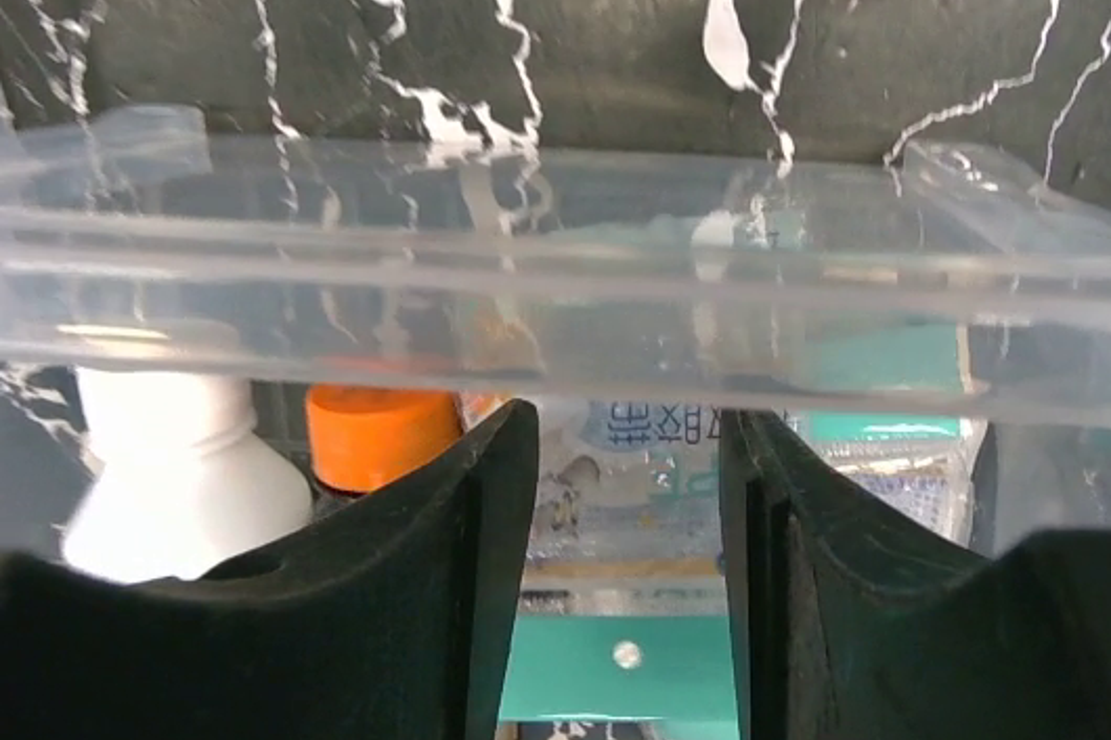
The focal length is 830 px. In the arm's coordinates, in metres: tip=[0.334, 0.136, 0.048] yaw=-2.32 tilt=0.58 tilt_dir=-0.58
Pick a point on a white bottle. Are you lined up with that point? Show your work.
White bottle: at (189, 493)
Going straight down, the gripper lands at: (649, 348)
Gap right in the image ≈ -0.089 m
Gap up in the image ≈ -0.022 m
Image right, in the arm's axes = (cos(yaw), sin(yaw)) = (cos(-2.32), sin(-2.32)) = (-0.681, -0.732)
Image up, in the arm's axes = (-sin(yaw), cos(yaw)) = (0.732, -0.681)
Move = gap right · image right + gap up · image up = -0.089 · (-0.681, -0.732) + (-0.022) · (0.732, -0.681) = (0.045, 0.080) m
Target = tip + move = (0.334, 0.136) + (0.045, 0.080) = (0.379, 0.216) m
Distance to move = √(0.045² + 0.080²) = 0.092 m
Lined up (within 0.02 m)? 0.092 ≥ 0.02, so no
